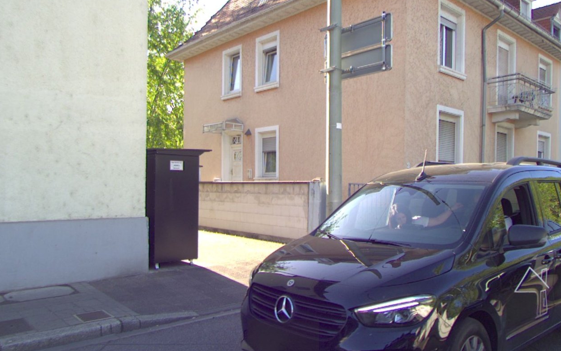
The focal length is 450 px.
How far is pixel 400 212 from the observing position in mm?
4934

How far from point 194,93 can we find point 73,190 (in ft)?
47.4

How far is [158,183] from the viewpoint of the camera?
289 inches

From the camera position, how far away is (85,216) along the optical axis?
6466 mm

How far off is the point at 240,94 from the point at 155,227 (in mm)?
11142

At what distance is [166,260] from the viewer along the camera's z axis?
7.82 m

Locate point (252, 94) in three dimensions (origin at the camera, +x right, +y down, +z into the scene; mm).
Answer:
(-1112, -2970, 17158)

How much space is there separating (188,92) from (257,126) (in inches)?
213

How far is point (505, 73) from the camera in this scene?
50.9ft

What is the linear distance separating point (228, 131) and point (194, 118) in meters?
2.54

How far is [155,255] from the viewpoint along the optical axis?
7292mm

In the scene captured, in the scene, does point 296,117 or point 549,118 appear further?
point 549,118

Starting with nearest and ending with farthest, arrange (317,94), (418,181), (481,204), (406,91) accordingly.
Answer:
(481,204) → (418,181) → (406,91) → (317,94)

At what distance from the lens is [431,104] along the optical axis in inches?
521

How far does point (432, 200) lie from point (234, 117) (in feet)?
43.4

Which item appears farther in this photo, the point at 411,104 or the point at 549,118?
the point at 549,118

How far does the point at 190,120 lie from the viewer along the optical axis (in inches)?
806

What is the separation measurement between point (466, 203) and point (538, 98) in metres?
17.0

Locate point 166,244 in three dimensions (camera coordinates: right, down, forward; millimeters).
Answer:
(-1923, 1107, 7356)

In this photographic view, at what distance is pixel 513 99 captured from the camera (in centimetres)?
1533

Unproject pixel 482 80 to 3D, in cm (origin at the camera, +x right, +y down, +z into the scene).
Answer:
(678, -306, 1546)

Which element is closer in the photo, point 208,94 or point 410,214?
point 410,214

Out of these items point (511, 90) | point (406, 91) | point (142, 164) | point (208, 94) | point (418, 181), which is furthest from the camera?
point (208, 94)
